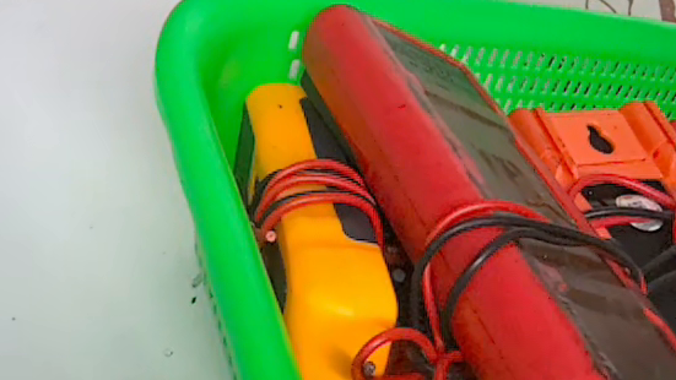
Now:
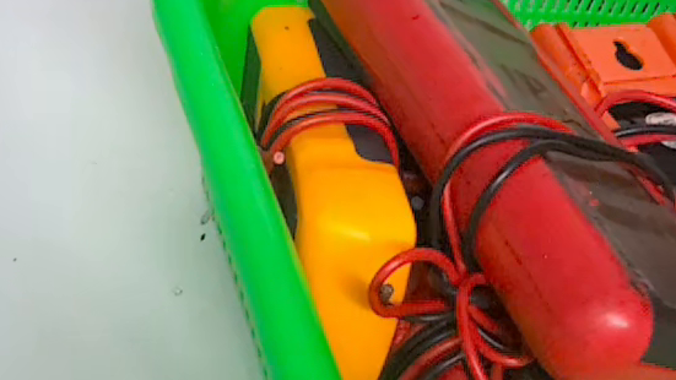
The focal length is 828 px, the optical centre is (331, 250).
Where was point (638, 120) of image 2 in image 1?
[608, 202]
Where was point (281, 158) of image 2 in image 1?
[272, 236]
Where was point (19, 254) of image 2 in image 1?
[17, 314]
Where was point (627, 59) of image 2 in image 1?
[599, 143]
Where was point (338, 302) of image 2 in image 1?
[322, 372]
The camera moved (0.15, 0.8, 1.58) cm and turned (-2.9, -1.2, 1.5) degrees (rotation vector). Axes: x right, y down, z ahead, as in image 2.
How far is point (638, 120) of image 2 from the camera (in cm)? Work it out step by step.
Same point in image 1: (608, 202)
Lens distortion: small, but non-square pixels can throw off triangulation
Depth ~ 31.8 cm
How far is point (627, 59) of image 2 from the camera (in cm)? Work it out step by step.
Same point in image 1: (599, 143)
Lens distortion: small, but non-square pixels can throw off triangulation
Depth ~ 33.6 cm
